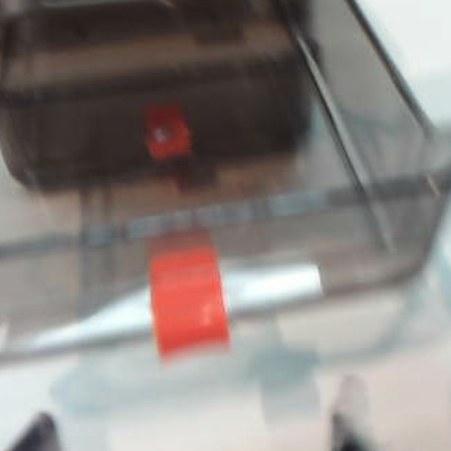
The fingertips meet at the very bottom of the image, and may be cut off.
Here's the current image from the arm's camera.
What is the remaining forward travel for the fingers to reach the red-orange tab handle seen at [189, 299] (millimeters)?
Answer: 35 mm.
